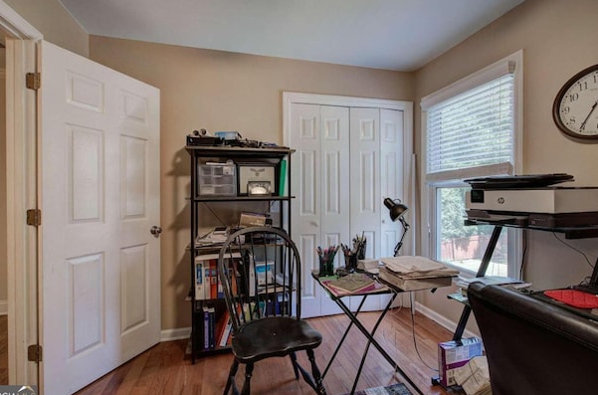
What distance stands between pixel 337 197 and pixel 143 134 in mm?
1768

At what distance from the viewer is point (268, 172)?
7.35 feet

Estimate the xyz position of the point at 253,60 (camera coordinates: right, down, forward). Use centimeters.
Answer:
(-42, -125, 250)

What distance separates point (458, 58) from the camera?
93.7 inches

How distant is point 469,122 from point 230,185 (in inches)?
79.3

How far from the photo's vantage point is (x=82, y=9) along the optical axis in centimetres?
186

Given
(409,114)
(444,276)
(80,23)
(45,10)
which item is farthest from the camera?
(409,114)

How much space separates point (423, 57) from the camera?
2616 mm

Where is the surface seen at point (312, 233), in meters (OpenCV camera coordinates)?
(0.13, 0.34, 2.68)

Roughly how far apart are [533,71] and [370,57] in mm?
1260

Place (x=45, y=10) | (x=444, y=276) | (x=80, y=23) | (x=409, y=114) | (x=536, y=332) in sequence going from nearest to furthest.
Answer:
(x=536, y=332) < (x=444, y=276) < (x=45, y=10) < (x=80, y=23) < (x=409, y=114)

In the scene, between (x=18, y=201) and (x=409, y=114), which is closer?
(x=18, y=201)

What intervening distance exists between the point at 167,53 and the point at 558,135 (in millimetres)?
2878

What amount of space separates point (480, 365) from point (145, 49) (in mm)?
3278

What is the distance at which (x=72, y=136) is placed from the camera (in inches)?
65.1

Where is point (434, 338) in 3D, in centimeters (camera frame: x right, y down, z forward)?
(113, 118, 234)

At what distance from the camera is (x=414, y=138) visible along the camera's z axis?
2917mm

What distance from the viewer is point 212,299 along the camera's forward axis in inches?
85.8

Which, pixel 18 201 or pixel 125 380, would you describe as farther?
pixel 125 380

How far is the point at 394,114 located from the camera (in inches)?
114

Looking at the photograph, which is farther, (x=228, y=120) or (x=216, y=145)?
(x=228, y=120)

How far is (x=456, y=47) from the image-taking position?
240 cm

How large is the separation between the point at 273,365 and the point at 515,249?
189 cm
